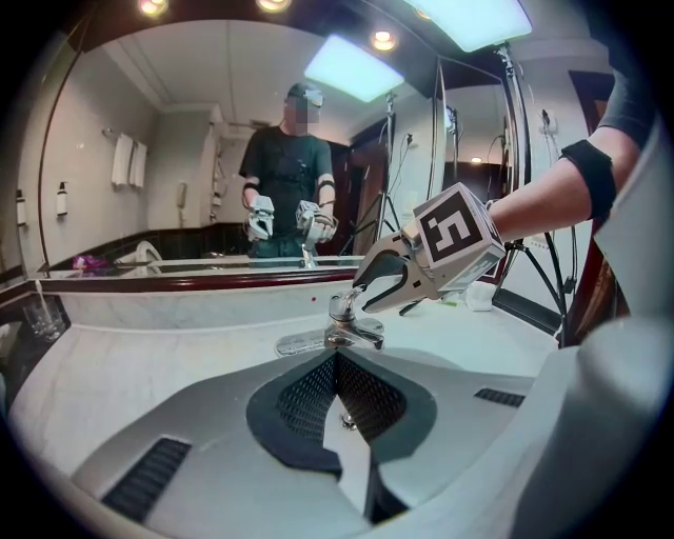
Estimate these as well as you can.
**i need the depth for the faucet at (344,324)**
about 29.5 centimetres

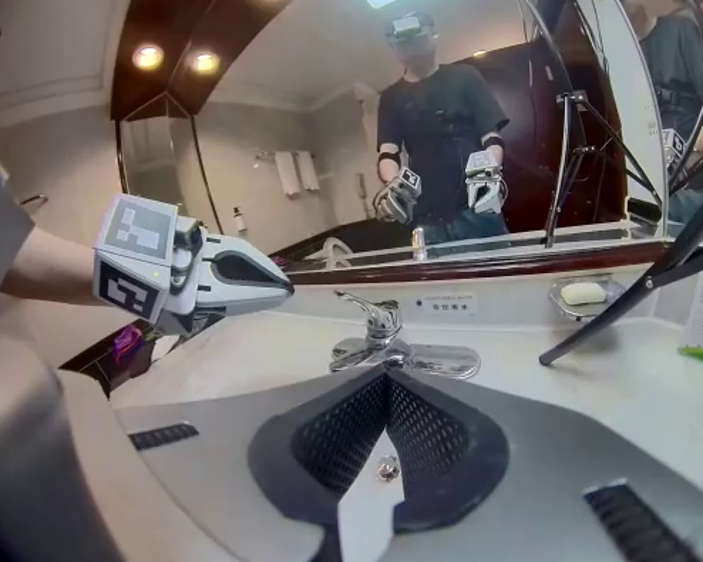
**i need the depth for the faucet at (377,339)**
about 30.6 centimetres

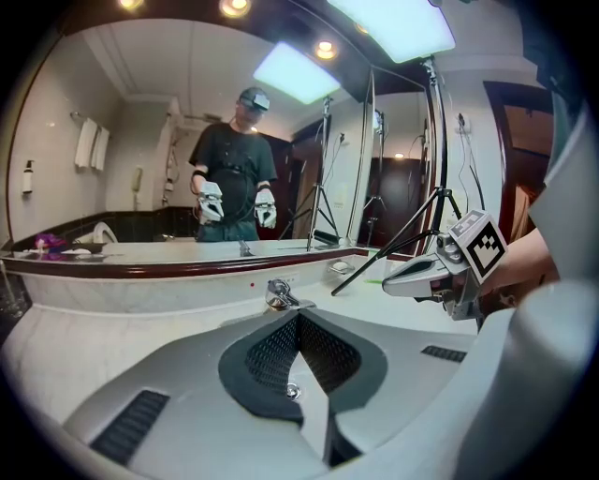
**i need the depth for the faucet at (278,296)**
about 28.0 centimetres

